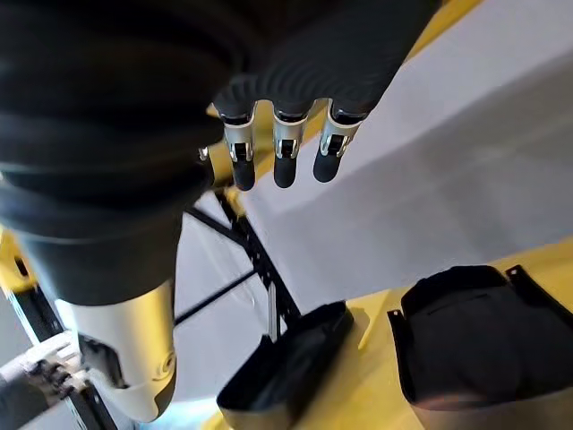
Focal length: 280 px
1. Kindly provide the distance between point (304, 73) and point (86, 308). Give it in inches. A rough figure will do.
approx. 3 in
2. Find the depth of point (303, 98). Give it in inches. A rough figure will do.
approx. 3 in
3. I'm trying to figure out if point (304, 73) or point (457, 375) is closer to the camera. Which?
point (304, 73)
